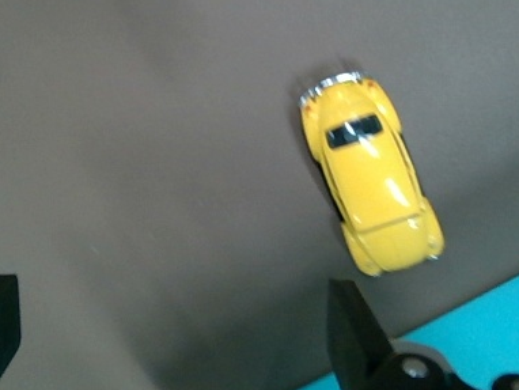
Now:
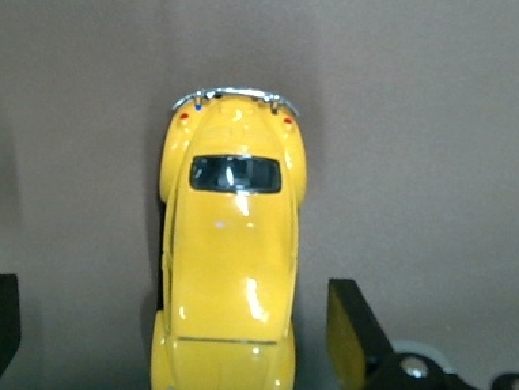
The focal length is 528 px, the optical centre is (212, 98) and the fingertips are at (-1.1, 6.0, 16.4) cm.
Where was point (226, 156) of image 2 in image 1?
[343, 123]
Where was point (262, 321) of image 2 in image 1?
[406, 205]
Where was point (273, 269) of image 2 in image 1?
[399, 175]
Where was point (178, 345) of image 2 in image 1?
[363, 237]
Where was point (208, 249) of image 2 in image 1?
[357, 179]
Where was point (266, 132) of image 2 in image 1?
[361, 98]
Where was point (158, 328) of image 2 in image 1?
[346, 232]
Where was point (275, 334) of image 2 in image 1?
[416, 209]
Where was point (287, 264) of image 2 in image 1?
[406, 169]
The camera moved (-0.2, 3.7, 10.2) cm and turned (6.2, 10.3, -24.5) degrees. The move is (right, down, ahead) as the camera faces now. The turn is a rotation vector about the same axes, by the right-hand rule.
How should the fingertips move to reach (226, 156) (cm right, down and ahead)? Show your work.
Match in image 1: (343, 123)
Lens distortion: small
Without the rotation = (343, 123) rotated by (-6.2, -10.3, 24.5) degrees = (216, 210)
Shift in y = 210 - 156 = 54 px
Pixels from centre = 210 - 98 = 112 px
Depth = (focal length * move down - pixels from centre * move ahead) / shift = (528 * 3.7 - 112 * 10.2) / 54 = (1953.6 - 1142.4) / 54 = 811.2 / 54 = 15.0 cm
Right of the camera = (x - centre x) * depth / focal length = (226 - 212) * 15.0 / 528 = 0.4 cm
Down from the camera = (y - centre y) * depth / focal length = (156 - 98) * 15.0 / 528 = 1.6 cm
From the fingertips = (right, down, depth) - fingertips = (0.4, 1.6, 15.0) - (-1.1, 6.0, 16.4) = (1.5, -4.4, -1.4) cm
Between the fingers? no
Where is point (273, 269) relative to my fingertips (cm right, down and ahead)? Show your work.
Match in image 1: (399, 175)
Lens distortion: small
Without the rotation = (399, 175) rotated by (-6.2, -10.3, 24.5) degrees = (245, 280)
Shift in x = 245 - 273 = -28 px
Pixels from centre = 245 - 212 = 33 px
Depth = (focal length * move right - pixels from centre * move ahead) / shift = (528 * (-0.2) - 33 * 10.2) / (-28) = (-105.6 - 336.6) / (-28) = -442.2 / (-28) = 15.8 cm
Right of the camera = (x - centre x) * depth / focal length = (273 - 212) * 15.8 / 528 = 1.8 cm
Down from the camera = (y - centre y) * depth / focal length = (269 - 98) * 15.8 / 528 = 5.1 cm
From the fingertips = (right, down, depth) - fingertips = (1.8, 5.1, 15.8) - (-1.1, 6.0, 16.4) = (2.9, -0.9, -0.6) cm
Between the fingers? maybe
